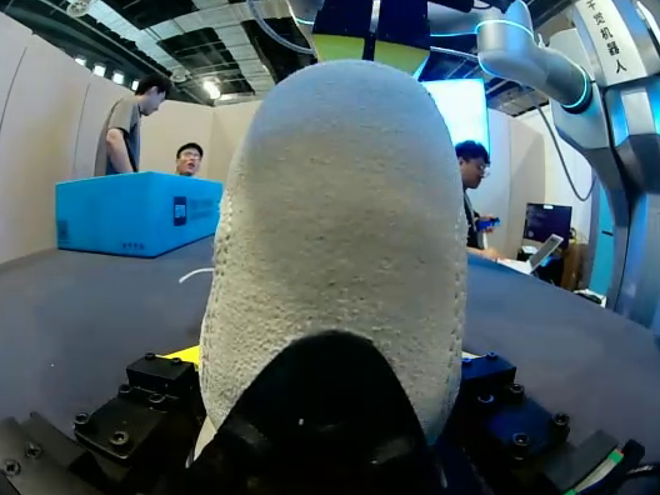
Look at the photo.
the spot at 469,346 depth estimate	16.8 centimetres
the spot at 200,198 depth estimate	54.4 centimetres
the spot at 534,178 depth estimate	212.9 centimetres
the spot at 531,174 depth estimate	211.5 centimetres
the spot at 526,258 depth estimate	190.4 centimetres
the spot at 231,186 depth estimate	6.0 centimetres
